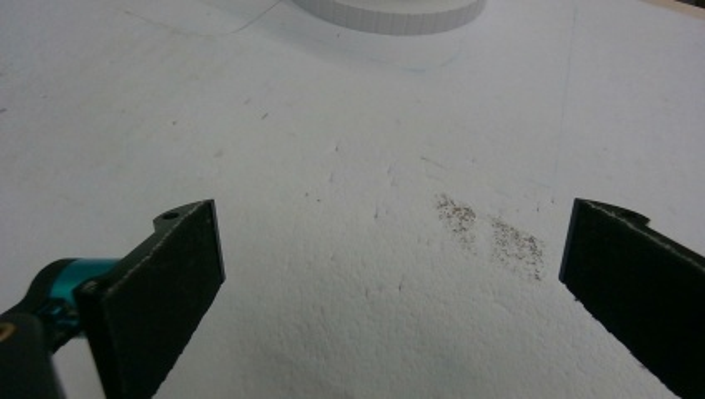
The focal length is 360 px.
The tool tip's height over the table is 0.039 m.
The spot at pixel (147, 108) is 0.000 m above the table.
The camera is 0.135 m above the table.
